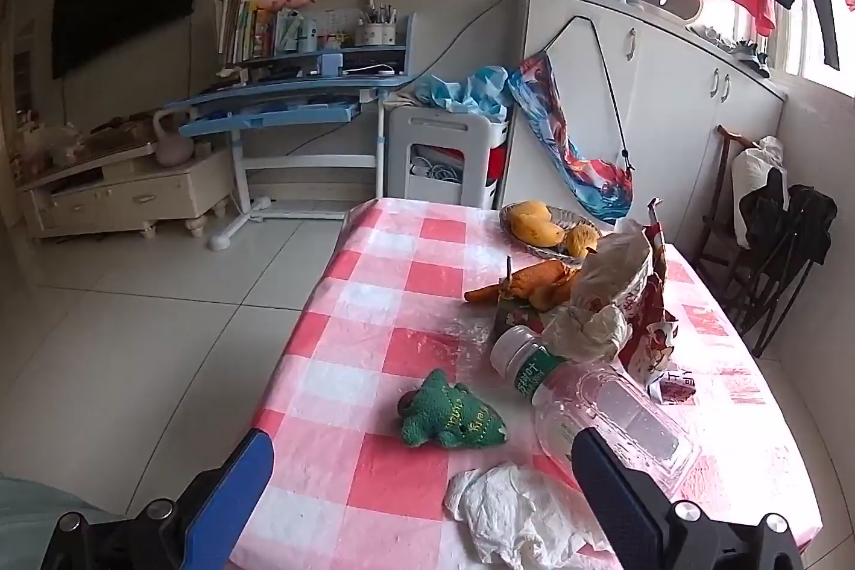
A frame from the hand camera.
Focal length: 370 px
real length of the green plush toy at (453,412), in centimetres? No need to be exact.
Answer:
Roughly 6 centimetres.
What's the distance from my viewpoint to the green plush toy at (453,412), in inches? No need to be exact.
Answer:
Roughly 9 inches.
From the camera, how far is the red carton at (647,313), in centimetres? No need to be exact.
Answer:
Roughly 21 centimetres.
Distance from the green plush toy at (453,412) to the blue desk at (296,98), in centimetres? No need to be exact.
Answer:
Roughly 109 centimetres.
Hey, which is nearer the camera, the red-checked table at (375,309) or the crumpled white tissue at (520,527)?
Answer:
The crumpled white tissue.
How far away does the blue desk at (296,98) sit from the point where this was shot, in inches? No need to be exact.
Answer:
Roughly 36 inches.
